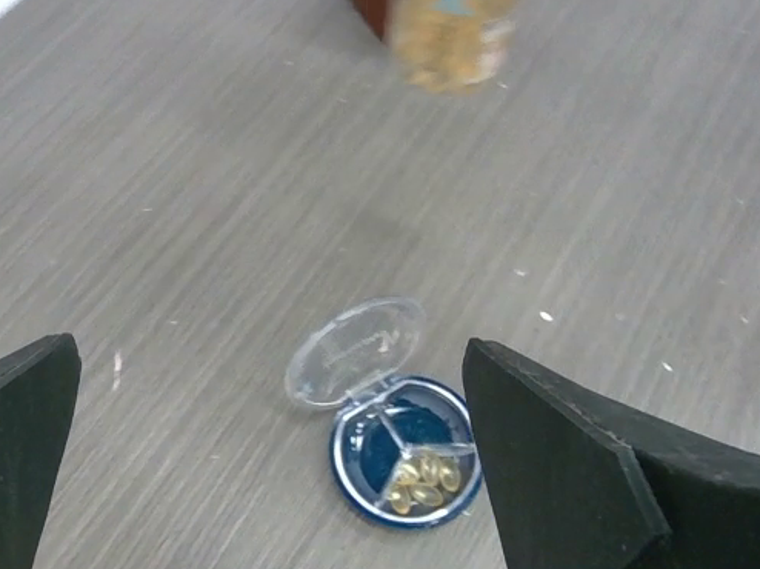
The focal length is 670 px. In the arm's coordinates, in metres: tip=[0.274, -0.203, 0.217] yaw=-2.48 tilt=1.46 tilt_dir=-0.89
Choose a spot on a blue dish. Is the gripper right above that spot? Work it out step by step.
Blue dish: pixel (368, 466)
Going straight down, the gripper lands at: (352, 539)
Offset right in the picture ≈ 0.011 m
Offset up in the picture ≈ 0.032 m
Picture right, in the arm's axes = (cos(yaw), sin(yaw)) = (cos(-2.48), sin(-2.48)) = (-0.789, -0.614)
Picture up, in the arm's axes = (-sin(yaw), cos(yaw)) = (0.614, -0.789)
Move = offset right × picture right + offset up × picture up = 0.011 × (-0.789, -0.614) + 0.032 × (0.614, -0.789) = (0.011, -0.032) m
Target = tip + move = (0.274, -0.203) + (0.011, -0.032) = (0.285, -0.235) m
Distance to move = √(0.011² + (-0.032)²) = 0.034 m
Lined up (within 0.02 m)? 0.034 ≥ 0.02, so no
